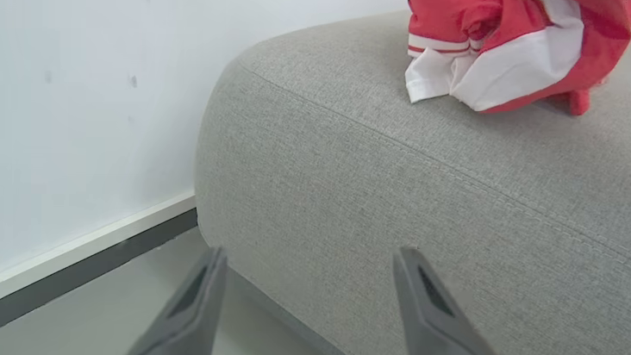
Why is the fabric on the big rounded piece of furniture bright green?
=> It isn't green; it's grey.
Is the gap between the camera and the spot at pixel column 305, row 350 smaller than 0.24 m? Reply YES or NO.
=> NO
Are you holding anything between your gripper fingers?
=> No, they're empty.
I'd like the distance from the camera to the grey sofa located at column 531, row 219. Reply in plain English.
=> Roughly 0.285 m.
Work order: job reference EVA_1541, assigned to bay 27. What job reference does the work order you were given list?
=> The job reference is EVA_1541.
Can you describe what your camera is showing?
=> Two gripper fingers are in front of a rounded grey upholstered piece of furniture with a crumpled red and white cloth on top, beside a pale wall and a grey floor.
